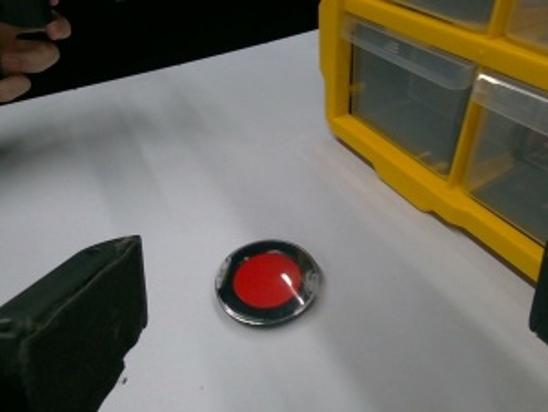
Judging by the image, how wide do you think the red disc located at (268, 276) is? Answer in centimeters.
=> 4.1 cm
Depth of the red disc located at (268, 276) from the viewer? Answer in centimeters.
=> 23.9 cm
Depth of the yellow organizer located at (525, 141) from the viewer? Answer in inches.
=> 8.3 in
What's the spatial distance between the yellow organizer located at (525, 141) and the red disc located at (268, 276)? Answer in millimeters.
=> 161 mm
